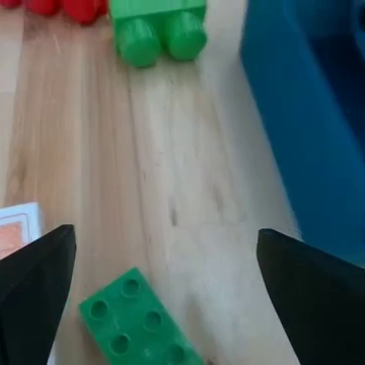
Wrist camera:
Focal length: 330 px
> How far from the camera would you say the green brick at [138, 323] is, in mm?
The depth is 143 mm.
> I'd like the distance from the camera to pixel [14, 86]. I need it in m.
Approximately 0.211 m.
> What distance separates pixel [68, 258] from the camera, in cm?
It's about 9.5 cm away.
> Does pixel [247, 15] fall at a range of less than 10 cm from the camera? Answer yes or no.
no
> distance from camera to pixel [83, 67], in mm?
225 mm from the camera.
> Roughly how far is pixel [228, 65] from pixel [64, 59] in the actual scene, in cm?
Estimated: 11.6 cm.
